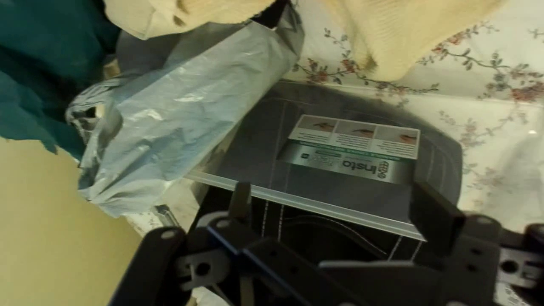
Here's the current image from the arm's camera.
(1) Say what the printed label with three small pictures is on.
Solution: a flat, dark grey item
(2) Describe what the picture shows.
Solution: A black gripper reaches towards a flat grey item with a printed label, surrounded by a plastic bag, pale yellow and teal cloths, and floral fabric.
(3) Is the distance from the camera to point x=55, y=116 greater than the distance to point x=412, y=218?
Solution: Yes
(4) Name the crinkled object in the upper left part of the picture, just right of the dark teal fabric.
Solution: a plastic bag
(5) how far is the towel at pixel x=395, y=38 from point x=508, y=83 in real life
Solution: About 6.0 inches
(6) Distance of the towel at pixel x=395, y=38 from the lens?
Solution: About 16.0 inches
